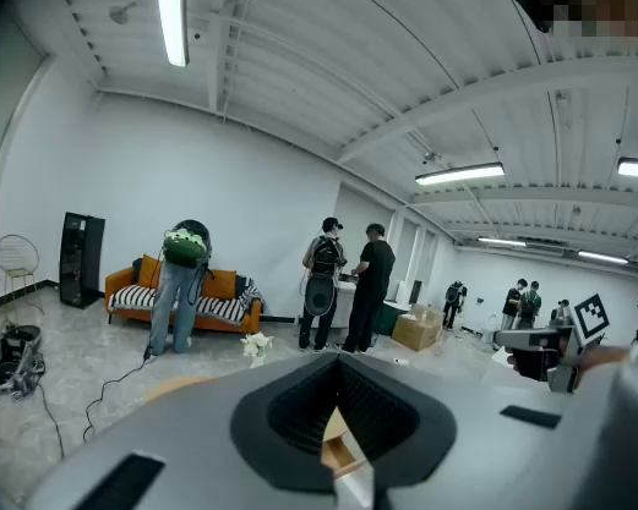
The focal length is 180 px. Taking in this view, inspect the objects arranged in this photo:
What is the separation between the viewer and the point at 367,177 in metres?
2.994

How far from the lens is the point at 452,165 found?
1.954 meters

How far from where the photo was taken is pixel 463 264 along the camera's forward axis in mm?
4593

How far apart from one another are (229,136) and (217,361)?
2657 mm

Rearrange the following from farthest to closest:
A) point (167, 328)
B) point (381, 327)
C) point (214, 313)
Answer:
point (381, 327) → point (214, 313) → point (167, 328)

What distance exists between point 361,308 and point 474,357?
263.4cm

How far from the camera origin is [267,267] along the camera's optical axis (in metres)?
2.603

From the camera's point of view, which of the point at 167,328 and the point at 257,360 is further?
the point at 167,328

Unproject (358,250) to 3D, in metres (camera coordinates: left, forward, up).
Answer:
(-0.723, 3.379, 0.096)

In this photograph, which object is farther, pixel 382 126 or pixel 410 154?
pixel 410 154

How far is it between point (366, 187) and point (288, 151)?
60.43 inches

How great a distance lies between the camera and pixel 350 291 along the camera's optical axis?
273.3 cm

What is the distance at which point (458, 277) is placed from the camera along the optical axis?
464.4 centimetres

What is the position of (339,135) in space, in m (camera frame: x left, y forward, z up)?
(-0.261, 2.322, 1.659)

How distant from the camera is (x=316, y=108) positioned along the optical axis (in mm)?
1897

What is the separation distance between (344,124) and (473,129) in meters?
1.477

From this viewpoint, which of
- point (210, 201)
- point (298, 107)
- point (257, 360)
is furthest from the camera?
point (210, 201)

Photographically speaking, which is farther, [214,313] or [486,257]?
[486,257]

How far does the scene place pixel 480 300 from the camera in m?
3.962

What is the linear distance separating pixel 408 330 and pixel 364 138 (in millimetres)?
2996

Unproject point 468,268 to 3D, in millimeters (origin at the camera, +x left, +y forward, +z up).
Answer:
(-4349, 4444, -339)

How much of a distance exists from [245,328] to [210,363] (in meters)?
0.544

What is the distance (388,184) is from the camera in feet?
10.580
